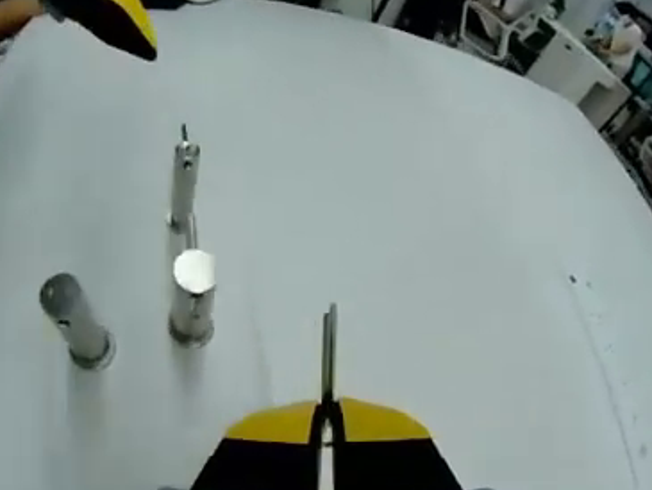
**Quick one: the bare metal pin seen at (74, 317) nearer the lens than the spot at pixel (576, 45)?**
Yes

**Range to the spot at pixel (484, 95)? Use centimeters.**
Approximately 54.1 centimeters

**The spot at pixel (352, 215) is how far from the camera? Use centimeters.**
Approximately 28.4 centimeters

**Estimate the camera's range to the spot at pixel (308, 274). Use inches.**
Approximately 9.5 inches

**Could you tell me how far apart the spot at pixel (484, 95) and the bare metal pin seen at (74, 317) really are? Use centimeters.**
Approximately 61.2 centimeters

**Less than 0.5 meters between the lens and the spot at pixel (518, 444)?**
Yes

